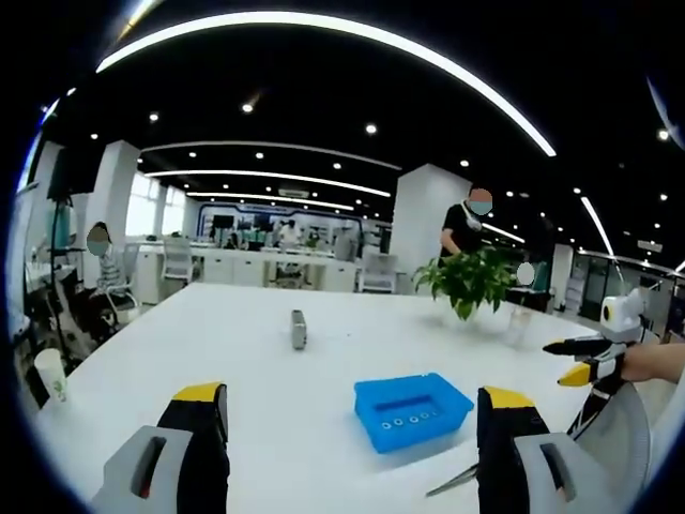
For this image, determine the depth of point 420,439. 26 cm
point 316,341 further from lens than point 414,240 no
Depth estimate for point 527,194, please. 304 cm
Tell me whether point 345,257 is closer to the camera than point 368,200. yes
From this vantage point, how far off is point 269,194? 513 cm
